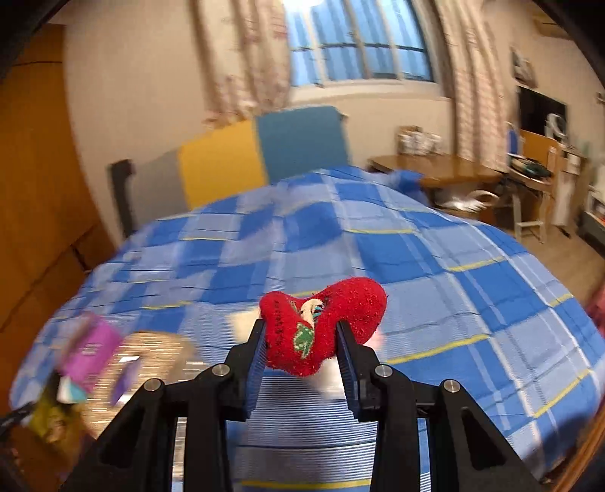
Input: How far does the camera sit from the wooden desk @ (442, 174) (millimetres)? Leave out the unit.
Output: 786
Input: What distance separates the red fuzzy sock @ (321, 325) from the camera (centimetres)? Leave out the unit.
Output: 12
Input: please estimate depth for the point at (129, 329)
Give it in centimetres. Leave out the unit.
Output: 41
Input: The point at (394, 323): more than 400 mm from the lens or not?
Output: No
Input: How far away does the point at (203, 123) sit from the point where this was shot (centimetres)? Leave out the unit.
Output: 100
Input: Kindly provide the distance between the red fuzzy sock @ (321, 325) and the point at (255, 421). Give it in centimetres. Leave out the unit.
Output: 21
